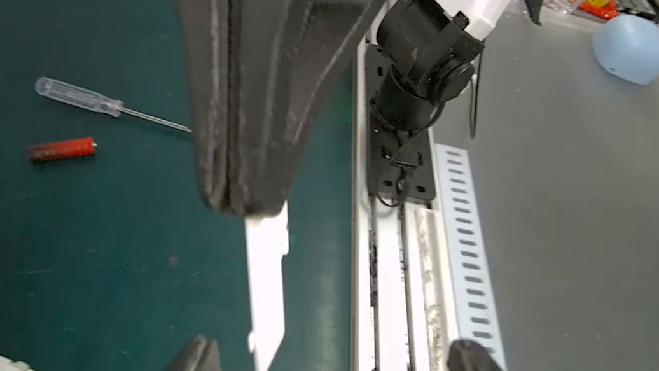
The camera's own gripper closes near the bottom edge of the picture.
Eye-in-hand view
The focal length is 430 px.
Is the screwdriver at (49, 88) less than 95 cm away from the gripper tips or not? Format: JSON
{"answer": true}
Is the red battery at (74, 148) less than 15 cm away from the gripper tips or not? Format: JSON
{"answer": false}
